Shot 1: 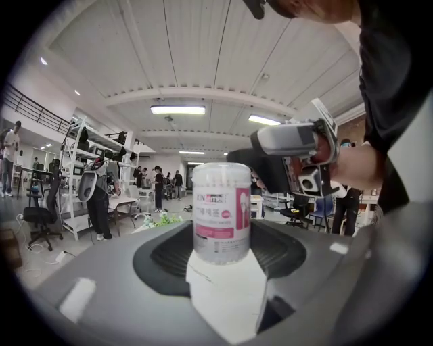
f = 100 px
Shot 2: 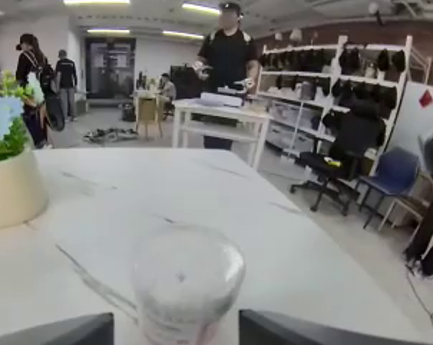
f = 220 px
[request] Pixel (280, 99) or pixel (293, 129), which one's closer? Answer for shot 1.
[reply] Pixel (293, 129).
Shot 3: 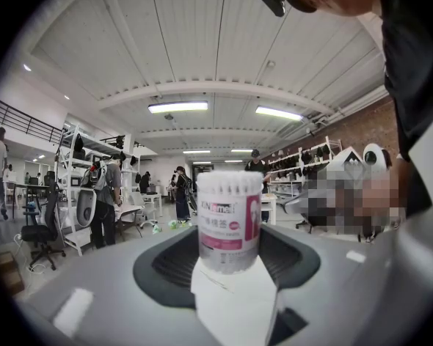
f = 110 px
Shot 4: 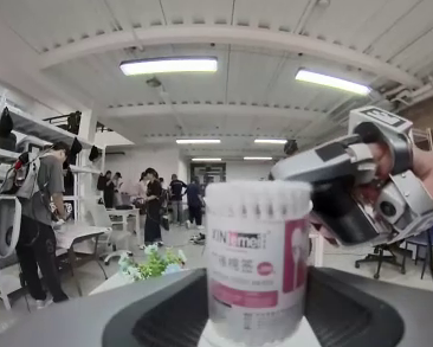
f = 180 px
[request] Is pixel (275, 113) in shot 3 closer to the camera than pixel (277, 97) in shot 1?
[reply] No.
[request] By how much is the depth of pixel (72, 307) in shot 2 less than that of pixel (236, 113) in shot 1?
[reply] 2.37 metres.
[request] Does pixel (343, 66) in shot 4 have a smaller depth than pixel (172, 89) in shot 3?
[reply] No.
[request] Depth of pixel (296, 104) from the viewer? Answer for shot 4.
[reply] About 3.44 metres.
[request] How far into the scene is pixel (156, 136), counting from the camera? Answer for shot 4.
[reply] About 5.55 metres.
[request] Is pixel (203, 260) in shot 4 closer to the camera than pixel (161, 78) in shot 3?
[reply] No.
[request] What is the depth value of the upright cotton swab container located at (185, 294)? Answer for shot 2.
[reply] About 0.08 metres.
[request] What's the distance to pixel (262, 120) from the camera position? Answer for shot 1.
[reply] About 2.08 metres.
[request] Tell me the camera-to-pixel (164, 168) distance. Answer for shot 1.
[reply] About 5.49 metres.
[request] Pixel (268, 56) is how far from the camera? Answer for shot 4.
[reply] About 2.15 metres.
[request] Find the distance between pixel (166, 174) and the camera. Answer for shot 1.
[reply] About 5.47 metres.
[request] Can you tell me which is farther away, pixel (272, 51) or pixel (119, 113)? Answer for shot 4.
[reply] Pixel (119, 113).
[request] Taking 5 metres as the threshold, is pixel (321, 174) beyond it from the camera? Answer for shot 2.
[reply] No.
